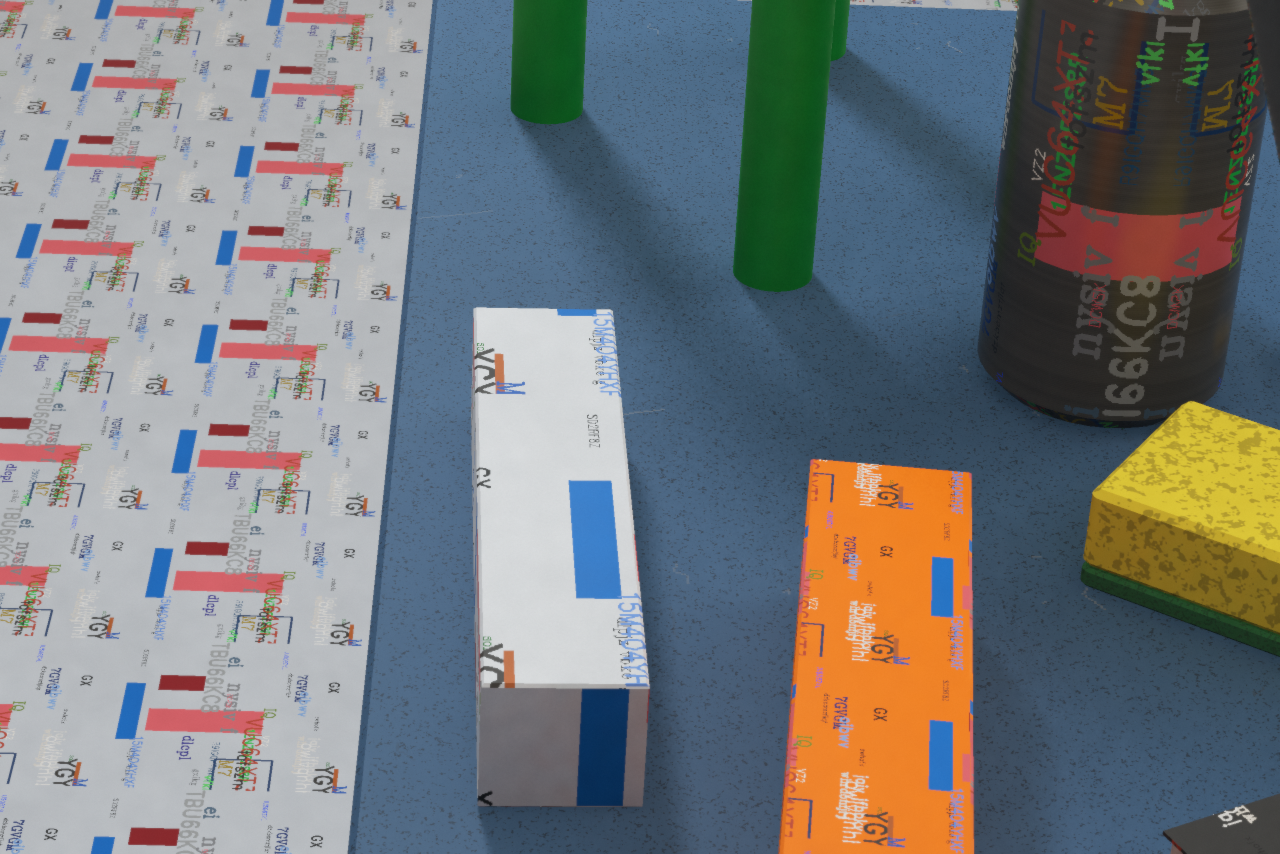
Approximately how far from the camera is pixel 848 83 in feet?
3.705

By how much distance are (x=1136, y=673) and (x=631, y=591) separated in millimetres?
140

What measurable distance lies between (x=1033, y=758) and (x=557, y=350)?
0.605ft

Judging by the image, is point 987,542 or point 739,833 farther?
point 987,542

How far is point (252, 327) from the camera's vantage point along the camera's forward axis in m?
2.739

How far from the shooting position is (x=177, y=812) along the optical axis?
2152 millimetres

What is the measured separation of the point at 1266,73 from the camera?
38.8cm

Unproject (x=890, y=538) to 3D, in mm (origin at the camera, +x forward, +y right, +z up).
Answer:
(789, 63, -28)

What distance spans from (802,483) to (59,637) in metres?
1.514

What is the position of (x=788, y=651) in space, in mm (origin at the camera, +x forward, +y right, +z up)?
(820, 39, -58)

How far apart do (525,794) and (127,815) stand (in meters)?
1.438

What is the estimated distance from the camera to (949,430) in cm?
92.2

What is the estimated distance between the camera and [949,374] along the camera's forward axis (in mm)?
950

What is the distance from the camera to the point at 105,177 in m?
2.974

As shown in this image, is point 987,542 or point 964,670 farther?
point 987,542

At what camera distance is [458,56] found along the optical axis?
1133 mm
